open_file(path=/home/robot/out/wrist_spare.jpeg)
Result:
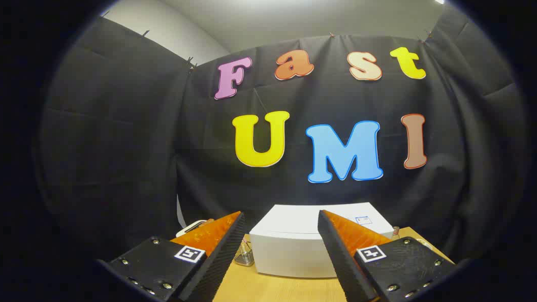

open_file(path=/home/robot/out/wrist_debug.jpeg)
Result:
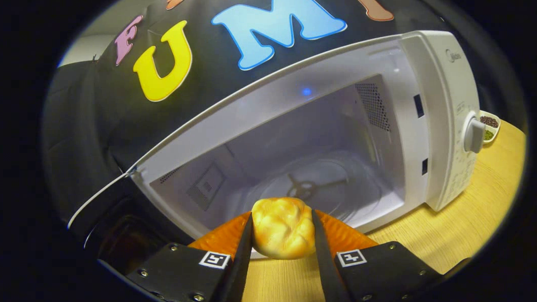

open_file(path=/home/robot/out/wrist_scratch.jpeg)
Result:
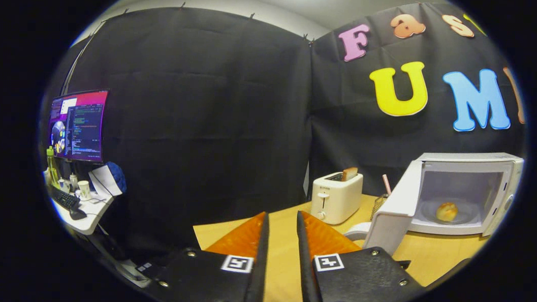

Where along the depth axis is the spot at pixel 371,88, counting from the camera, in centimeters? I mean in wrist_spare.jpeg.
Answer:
About 64.7 cm
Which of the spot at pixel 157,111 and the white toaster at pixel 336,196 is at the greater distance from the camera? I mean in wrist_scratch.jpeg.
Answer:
The spot at pixel 157,111
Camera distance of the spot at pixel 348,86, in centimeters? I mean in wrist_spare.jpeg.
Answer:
About 69.0 cm
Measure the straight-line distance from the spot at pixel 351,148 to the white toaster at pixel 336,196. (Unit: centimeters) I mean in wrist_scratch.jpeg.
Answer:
About 46.5 cm
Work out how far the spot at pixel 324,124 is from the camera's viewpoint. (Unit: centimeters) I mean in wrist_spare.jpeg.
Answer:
About 71.2 cm
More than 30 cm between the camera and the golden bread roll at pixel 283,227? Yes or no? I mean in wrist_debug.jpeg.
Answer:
No
